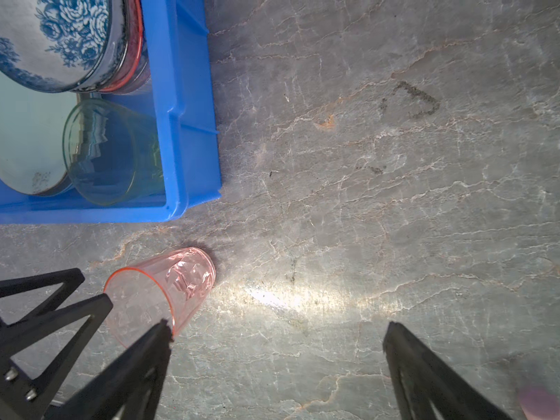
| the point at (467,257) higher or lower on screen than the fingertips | higher |
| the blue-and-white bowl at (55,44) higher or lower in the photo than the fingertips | higher |
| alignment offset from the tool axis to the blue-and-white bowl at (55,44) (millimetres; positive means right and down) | -189, -110 |
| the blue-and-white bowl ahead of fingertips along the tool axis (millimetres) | 179 |
